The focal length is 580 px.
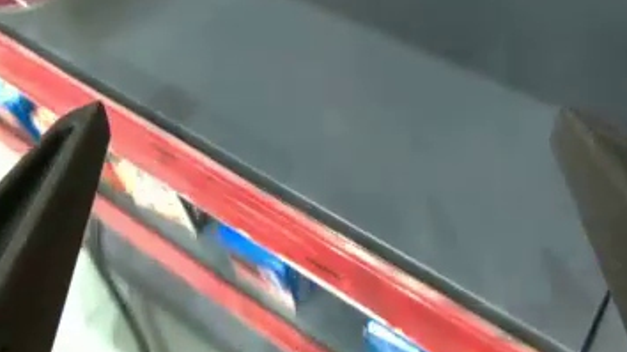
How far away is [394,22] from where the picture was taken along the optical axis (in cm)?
39.2

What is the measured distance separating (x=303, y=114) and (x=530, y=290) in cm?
16.5

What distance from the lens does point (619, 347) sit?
0.945 ft

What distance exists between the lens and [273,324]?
2.248 feet

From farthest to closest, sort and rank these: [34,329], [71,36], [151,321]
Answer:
[151,321] > [71,36] > [34,329]

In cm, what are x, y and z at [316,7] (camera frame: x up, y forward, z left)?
(12.0, 40.6, -0.1)

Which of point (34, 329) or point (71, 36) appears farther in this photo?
point (71, 36)

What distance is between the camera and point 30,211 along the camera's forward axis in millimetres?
89

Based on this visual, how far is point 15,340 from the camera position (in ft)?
0.267

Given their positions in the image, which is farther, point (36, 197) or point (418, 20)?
point (418, 20)

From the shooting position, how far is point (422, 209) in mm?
331

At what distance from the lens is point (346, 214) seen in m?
0.334

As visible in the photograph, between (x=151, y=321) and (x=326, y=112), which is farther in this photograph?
(x=151, y=321)

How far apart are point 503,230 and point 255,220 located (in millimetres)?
144

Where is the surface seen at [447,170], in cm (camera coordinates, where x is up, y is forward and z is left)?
(0.3, 34.0, -7.7)

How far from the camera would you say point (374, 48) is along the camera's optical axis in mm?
384

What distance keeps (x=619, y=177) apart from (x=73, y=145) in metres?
0.095

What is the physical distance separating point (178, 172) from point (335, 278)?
12.4 cm

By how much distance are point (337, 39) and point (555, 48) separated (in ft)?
0.459

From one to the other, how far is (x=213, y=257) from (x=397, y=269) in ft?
1.387

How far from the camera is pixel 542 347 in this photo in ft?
0.972

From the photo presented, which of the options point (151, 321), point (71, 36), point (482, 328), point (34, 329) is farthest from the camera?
point (151, 321)

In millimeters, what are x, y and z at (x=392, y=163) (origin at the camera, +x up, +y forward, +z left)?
(8, 345, -46)
